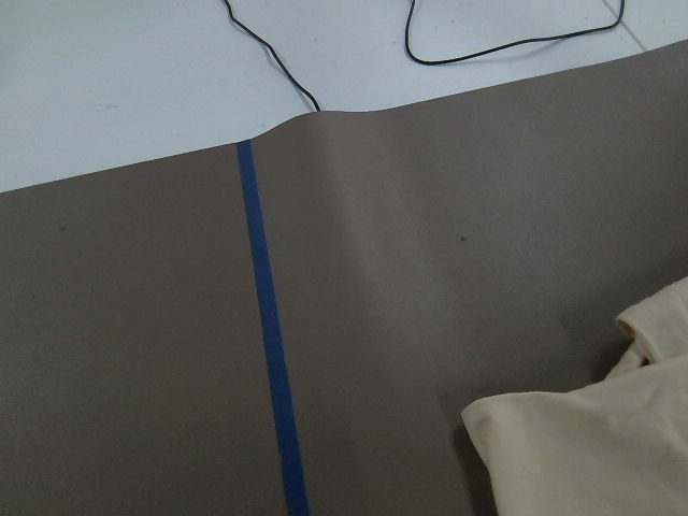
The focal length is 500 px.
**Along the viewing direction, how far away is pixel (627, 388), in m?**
Somewhere near 0.236 metres.

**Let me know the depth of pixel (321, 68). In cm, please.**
It's roughly 53.7 centimetres from the lens.

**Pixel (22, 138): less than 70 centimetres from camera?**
Yep.

